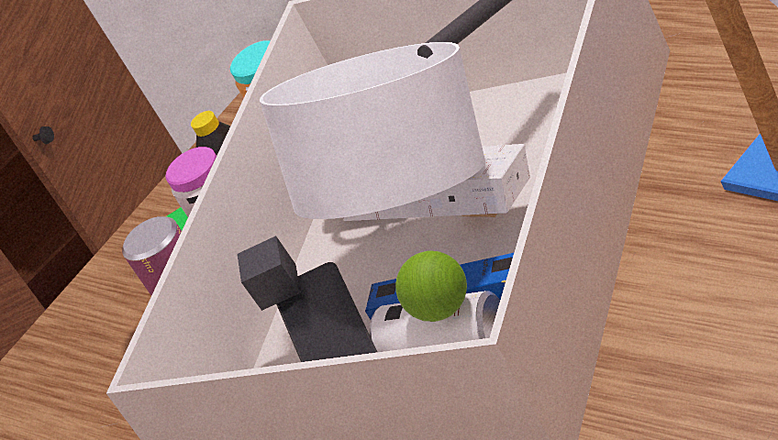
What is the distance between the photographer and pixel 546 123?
211.2cm

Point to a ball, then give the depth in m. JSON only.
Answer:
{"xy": [431, 286], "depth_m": 1.786}

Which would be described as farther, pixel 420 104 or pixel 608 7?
pixel 608 7

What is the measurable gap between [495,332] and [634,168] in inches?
15.98

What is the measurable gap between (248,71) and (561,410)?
2.125ft

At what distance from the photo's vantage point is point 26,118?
2.93m

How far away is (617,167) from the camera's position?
1.92 meters

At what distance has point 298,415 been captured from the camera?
174.5cm

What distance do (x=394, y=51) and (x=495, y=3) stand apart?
4.91 inches

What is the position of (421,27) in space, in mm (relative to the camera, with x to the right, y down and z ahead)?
(37, -217, 2174)

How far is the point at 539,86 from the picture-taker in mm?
2169

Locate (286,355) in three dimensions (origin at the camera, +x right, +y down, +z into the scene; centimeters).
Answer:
(-10.6, 14.0, 200.3)

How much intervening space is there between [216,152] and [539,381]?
0.68m

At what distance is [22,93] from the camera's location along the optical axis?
293.2 cm

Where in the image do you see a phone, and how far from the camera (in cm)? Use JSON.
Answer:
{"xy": [325, 317], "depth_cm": 189.5}

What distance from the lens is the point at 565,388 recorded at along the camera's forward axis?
5.665ft

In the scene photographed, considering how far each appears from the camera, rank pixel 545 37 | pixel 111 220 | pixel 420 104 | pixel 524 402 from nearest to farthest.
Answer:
pixel 524 402, pixel 420 104, pixel 545 37, pixel 111 220

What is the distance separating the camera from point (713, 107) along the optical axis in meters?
2.01

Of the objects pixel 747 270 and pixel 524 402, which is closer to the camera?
pixel 524 402
